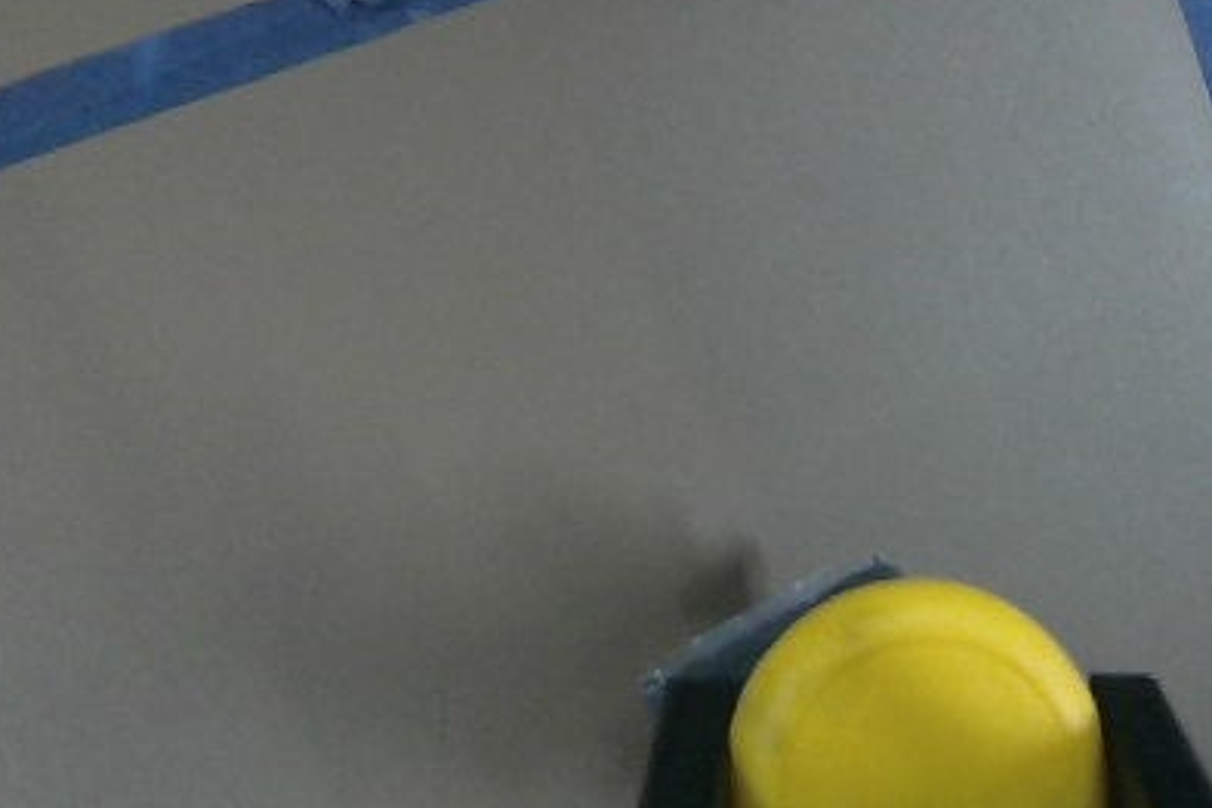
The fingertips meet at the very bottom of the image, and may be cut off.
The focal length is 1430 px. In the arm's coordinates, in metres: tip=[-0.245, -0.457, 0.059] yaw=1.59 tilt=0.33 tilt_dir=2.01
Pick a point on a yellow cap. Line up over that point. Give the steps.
Yellow cap: pixel (914, 741)
Spot straight below the gripper: (910, 776)
Error right in the image ≈ -0.007 m
Error up in the image ≈ 0.010 m
Image right, in the arm's axes = (cos(yaw), sin(yaw)) = (cos(1.59), sin(1.59)) = (-0.019, 1.000)
Image up, in the arm's axes = (-sin(yaw), cos(yaw)) = (-1.000, -0.019)
Move = error right · image right + error up · image up = -0.007 · (-0.019, 1.000) + 0.010 · (-1.000, -0.019) = (-0.010, -0.007) m
Target = tip + move = (-0.245, -0.457) + (-0.010, -0.007) = (-0.255, -0.464) m
Length of the move = √((-0.010)² + (-0.007)²) = 0.012 m
Lined up before moving (within 0.02 m)? 0.012 < 0.02, so yes
